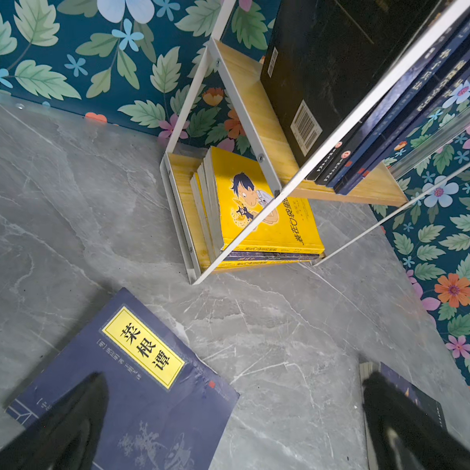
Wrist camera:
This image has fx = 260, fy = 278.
From where the fingers are now, what move reaches the navy book at (172,402)? Give all three directions.
A. right: 0.07 m, down: 0.18 m, forward: 0.12 m
B. right: 0.07 m, up: 0.18 m, forward: 0.12 m
C. left: 0.07 m, down: 0.18 m, forward: 0.12 m
D. left: 0.07 m, up: 0.18 m, forward: 0.12 m
=> C
What left-right shift would put the TCP in line with the yellow book at (285,232)?
A. left: 0.08 m
B. right: 0.08 m
=> B
Say whether the arm needs to shift left or right to align with the yellow label at (125,328).
A. left
B. right
=> A
What distance along the pointing axis separates the jaws from the yellow label at (125,328)?
A. 0.15 m
B. 0.23 m
=> A
Give the along-axis distance from the fingertip plane to the yellow book at (285,232).
A. 0.47 m
B. 0.31 m
=> B
